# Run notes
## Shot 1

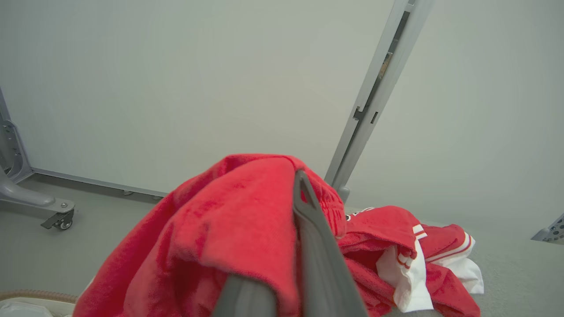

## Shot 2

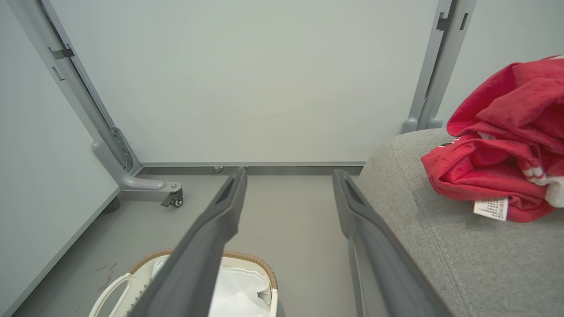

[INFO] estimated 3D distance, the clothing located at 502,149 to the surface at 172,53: 0.685 metres
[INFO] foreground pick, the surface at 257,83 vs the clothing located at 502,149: the clothing located at 502,149
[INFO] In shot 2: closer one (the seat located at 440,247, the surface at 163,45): the seat located at 440,247
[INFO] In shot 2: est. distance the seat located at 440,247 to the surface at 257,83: 0.542 metres
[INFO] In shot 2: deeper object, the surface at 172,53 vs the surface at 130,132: the surface at 130,132
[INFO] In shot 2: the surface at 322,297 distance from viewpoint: 0.472 metres
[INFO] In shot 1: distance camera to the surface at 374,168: 0.677 metres
